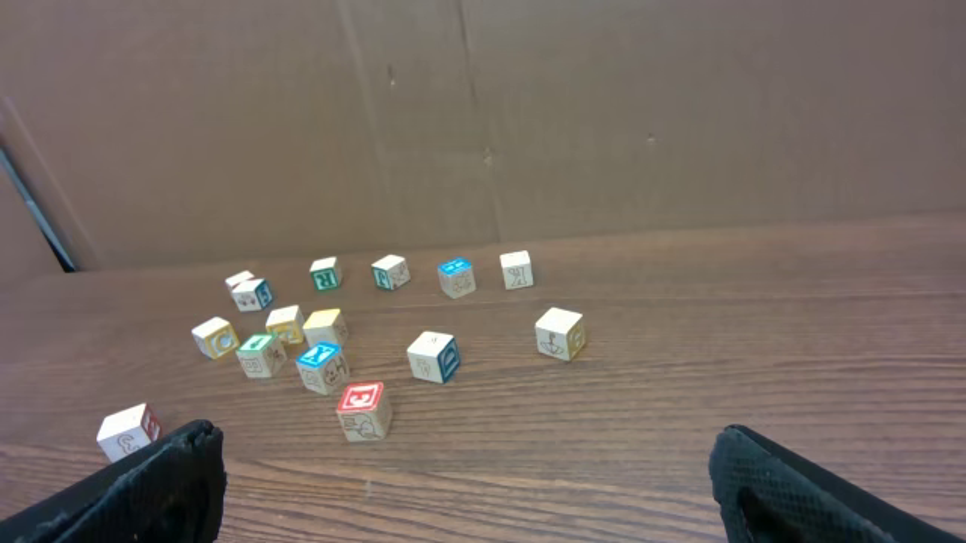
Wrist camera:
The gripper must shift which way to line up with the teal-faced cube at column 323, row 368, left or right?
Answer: From what I can see, left.
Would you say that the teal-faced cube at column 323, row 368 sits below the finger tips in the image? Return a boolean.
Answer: False.
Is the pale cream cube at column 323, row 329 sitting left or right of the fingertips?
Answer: My answer: left.
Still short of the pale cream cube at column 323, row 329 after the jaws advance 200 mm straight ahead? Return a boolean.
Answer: True
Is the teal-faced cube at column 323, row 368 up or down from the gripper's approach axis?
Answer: You'd move down.
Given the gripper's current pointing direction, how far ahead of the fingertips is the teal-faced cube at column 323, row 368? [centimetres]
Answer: 26.7 cm.
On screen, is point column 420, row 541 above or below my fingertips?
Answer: Point column 420, row 541 appears below the fingertips in the image.
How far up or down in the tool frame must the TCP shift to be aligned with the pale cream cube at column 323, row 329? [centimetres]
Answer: It's 17.6 cm down in the gripper's frame.
